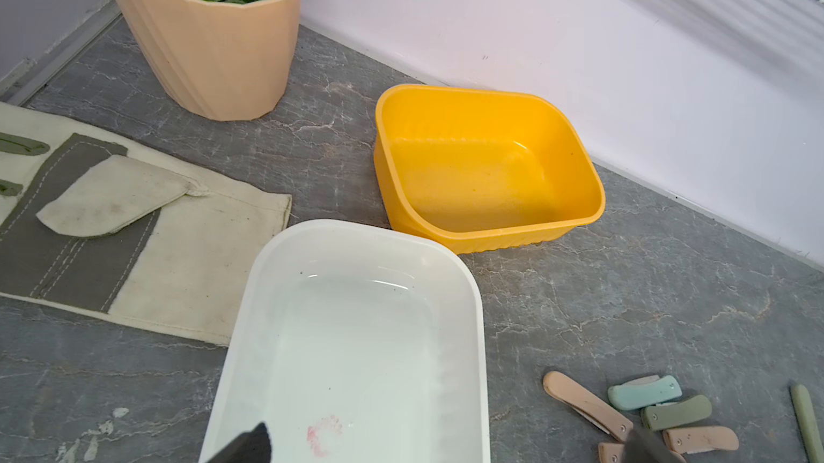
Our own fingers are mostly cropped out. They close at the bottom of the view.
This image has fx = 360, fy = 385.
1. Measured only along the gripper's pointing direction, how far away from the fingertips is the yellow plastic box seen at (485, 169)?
About 37.2cm along the axis.
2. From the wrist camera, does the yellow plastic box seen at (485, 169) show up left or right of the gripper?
The yellow plastic box seen at (485, 169)? right.
